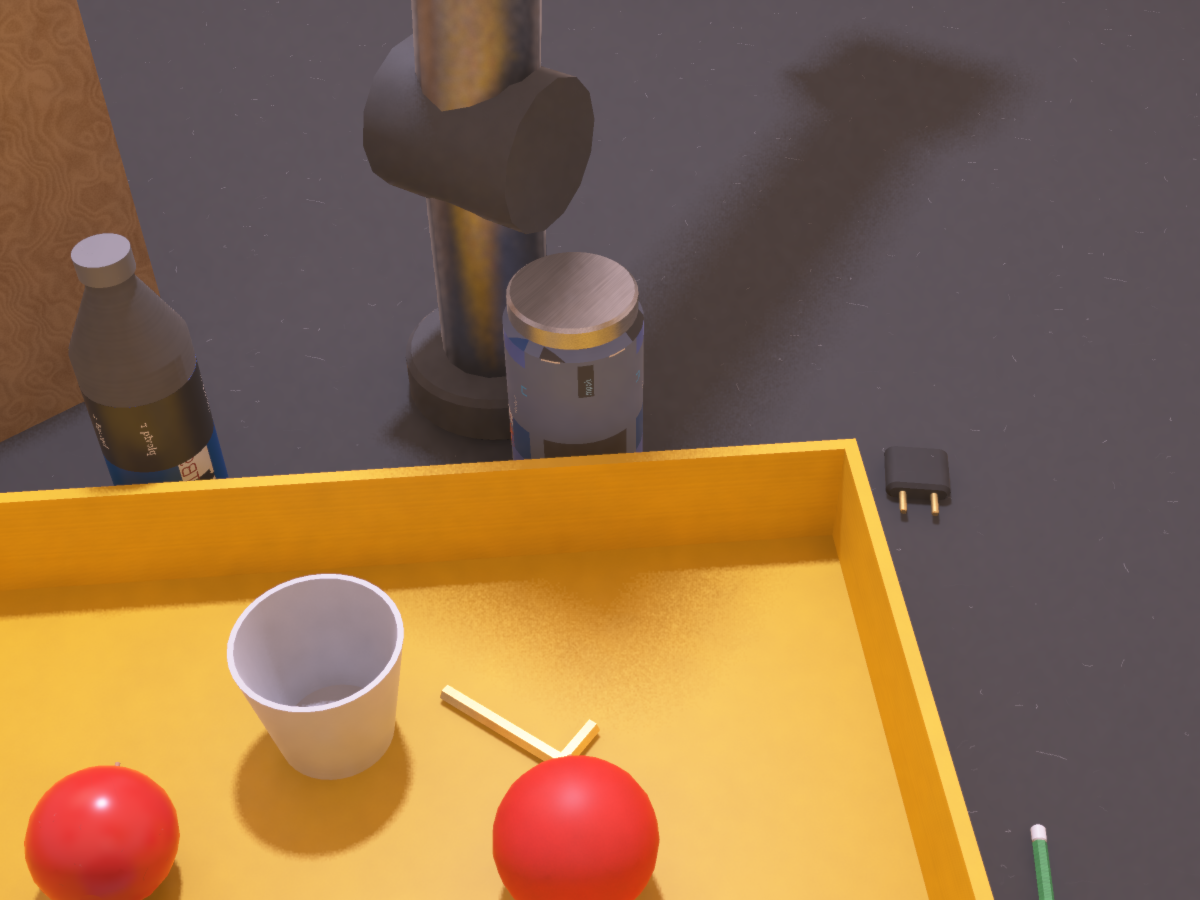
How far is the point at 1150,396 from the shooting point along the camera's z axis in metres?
0.957

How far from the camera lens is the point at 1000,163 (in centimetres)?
116.0

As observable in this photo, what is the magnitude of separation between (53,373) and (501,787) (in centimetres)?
42.6

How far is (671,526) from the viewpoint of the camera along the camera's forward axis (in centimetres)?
85.0

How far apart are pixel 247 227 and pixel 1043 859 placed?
2.410 feet

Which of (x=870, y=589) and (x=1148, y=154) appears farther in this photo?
(x=1148, y=154)

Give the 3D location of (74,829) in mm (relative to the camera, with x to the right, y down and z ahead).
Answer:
(-238, 172, 653)

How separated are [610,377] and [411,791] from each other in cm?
24.9

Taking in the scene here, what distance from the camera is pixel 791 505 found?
2.774 feet

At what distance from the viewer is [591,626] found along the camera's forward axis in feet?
2.685

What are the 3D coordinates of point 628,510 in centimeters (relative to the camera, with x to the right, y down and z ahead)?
(1.7, 3.5, 83.8)

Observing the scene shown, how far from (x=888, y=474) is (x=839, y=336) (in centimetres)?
14.9

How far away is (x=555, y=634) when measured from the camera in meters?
0.814

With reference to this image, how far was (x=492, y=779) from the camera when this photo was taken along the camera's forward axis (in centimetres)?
74.6

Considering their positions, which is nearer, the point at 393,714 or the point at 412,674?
the point at 393,714

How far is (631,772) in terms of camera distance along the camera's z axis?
74.8 cm
